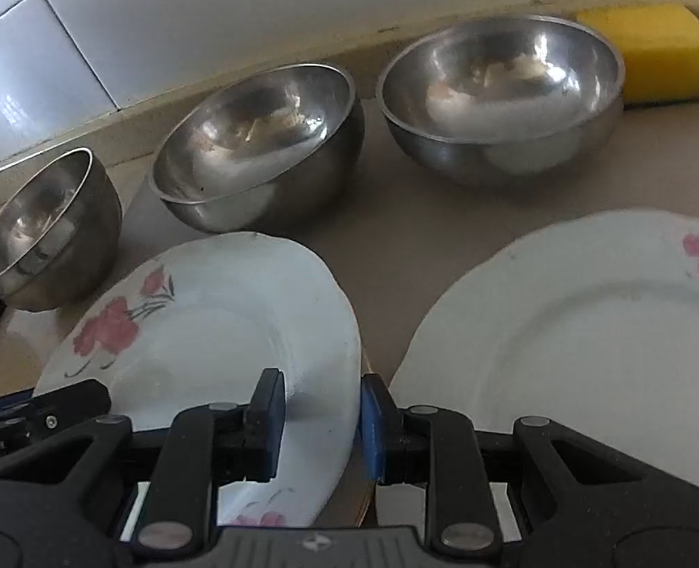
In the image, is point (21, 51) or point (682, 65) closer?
point (682, 65)

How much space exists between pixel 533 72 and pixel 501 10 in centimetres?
8.0

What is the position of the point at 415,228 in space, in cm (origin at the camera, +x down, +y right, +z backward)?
(-2.6, 3.1, -23.7)

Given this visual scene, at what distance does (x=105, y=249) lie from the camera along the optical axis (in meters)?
0.279

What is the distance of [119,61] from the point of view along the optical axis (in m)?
0.336

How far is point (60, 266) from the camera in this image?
0.830ft

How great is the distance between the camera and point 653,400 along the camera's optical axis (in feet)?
0.480

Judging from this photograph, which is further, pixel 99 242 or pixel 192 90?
pixel 192 90

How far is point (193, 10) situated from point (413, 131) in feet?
0.675

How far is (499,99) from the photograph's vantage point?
0.232 meters

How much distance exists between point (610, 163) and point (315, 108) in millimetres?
156

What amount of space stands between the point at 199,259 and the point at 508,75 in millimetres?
173

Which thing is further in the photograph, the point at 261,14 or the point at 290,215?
the point at 261,14

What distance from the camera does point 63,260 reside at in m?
0.253

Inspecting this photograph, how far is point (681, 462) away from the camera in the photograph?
0.430 ft

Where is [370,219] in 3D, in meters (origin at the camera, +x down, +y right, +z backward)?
(-0.031, 0.010, -0.249)

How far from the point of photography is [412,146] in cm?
20.9

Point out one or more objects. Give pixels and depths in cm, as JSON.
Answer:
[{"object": "yellow sponge", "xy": [655, 54], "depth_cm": 21.2}]
